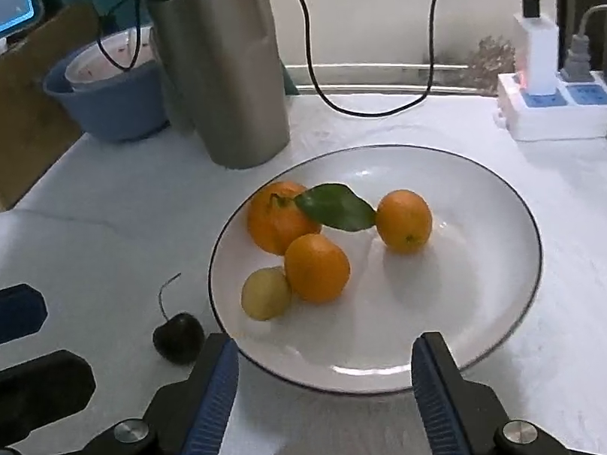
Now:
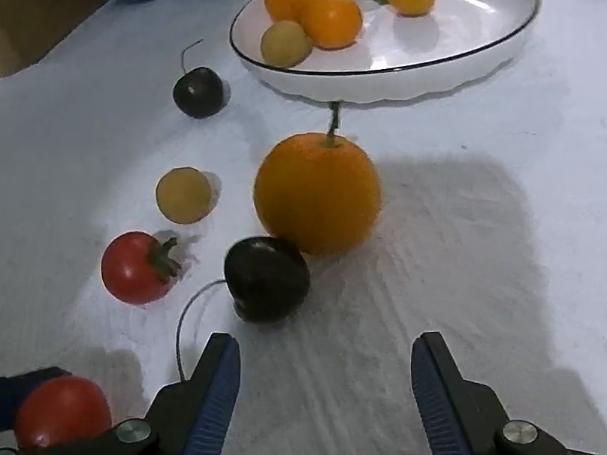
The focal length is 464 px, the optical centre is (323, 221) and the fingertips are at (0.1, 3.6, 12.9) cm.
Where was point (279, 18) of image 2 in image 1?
[263, 247]
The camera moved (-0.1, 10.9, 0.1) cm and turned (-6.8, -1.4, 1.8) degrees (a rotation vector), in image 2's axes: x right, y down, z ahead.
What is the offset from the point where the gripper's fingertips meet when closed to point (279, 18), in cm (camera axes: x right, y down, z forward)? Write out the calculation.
Same point in image 1: (263, 247)
Lens distortion: too large to triangulate
Depth by eye ≈ 26.7 cm
Right of the camera ≈ -2.7 cm
Down from the camera ≈ -12.6 cm
Offset = (right, down, depth) - fingertips = (-2.7, -12.6, 26.7) - (0.1, 3.6, 12.9) = (-2.8, -16.2, 13.8) cm
Between the fingers? no
